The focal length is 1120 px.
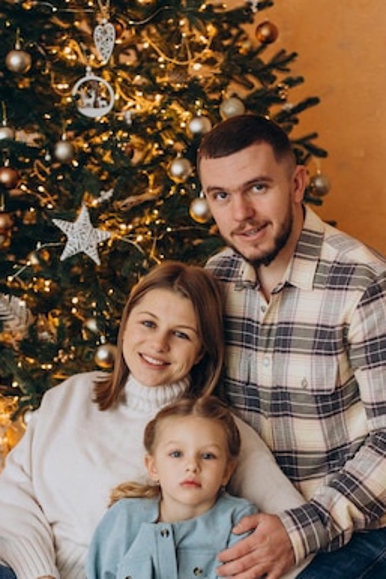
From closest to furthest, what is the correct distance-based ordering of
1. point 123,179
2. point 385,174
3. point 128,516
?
point 128,516 < point 123,179 < point 385,174

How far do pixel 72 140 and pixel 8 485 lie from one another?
1.21m

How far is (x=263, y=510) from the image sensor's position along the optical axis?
6.91ft

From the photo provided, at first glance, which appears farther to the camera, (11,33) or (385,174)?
(385,174)

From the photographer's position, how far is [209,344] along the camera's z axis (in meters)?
2.24

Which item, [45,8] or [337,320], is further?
[45,8]

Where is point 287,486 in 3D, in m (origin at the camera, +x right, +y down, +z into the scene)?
(0.18, 0.38, 2.12)

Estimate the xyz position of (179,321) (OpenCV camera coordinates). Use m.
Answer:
(-0.03, 0.06, 2.18)

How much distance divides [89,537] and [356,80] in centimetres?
278

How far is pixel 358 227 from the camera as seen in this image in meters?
4.46

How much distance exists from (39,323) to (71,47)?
786 millimetres

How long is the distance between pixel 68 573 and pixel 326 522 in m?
0.50

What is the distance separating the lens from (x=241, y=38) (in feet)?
10.8

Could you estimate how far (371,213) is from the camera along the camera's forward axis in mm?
4429

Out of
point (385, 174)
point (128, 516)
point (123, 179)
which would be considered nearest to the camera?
point (128, 516)

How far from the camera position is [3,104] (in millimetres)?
3082

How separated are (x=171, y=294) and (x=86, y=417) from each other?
0.30m

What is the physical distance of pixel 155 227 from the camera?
3.10m

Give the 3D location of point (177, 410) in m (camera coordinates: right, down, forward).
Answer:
(-0.03, 0.22, 2.05)

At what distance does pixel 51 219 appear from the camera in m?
3.03

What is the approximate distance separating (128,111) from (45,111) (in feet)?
0.78

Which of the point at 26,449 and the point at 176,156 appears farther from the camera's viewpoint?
the point at 176,156

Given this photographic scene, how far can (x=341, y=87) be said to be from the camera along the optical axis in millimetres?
4458
